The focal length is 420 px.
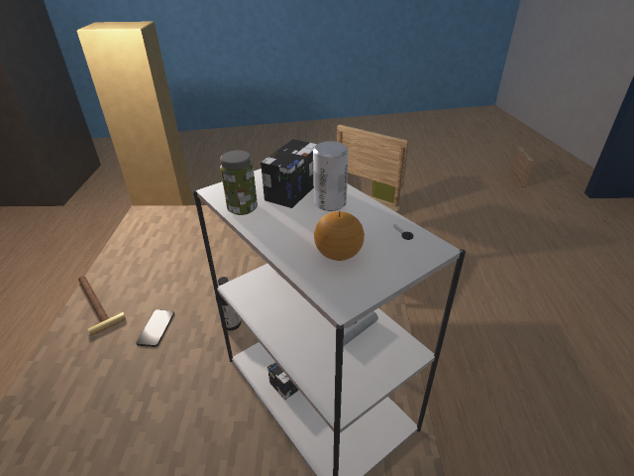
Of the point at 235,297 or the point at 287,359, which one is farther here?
the point at 235,297

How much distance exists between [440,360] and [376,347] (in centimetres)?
132.2

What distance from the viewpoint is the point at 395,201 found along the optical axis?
7.744 feet

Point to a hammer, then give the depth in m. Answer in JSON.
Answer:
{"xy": [99, 309], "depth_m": 1.391}

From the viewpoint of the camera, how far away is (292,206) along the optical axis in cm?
84.5

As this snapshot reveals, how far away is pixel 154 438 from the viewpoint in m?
1.064

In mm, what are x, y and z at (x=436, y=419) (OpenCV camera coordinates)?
(522, 794, 1842)

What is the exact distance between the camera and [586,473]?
165.5 centimetres

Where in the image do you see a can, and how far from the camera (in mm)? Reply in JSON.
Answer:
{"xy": [330, 176], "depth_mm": 785}

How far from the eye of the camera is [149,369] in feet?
4.040

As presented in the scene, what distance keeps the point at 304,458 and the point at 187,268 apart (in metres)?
0.852

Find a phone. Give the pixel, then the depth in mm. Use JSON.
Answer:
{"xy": [156, 328], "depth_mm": 1345}

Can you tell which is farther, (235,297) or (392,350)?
(235,297)

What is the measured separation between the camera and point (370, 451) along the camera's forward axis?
101.9 centimetres

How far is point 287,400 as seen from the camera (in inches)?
44.57

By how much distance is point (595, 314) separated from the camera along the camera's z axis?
7.616ft

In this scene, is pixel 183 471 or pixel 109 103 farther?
pixel 109 103

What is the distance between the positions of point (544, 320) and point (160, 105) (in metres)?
2.361

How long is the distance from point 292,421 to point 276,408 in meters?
0.059

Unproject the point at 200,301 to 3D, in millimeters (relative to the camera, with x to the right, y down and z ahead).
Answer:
(-401, 220, 1450)

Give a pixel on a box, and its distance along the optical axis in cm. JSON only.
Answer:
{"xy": [288, 174], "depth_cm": 80.0}
